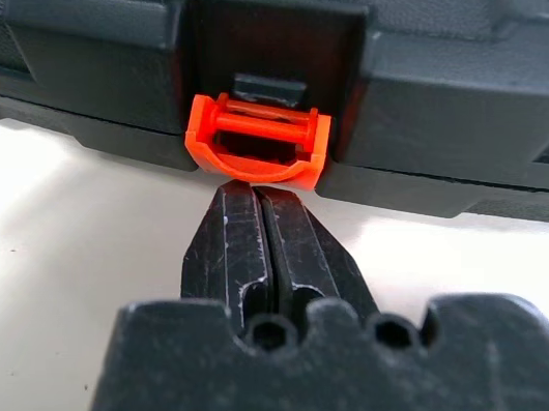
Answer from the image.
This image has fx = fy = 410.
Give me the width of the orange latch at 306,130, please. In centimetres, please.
About 1.5 cm across.

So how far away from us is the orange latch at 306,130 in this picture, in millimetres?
The orange latch at 306,130 sits about 77 mm away.

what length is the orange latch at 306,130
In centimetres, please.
2.6 cm.

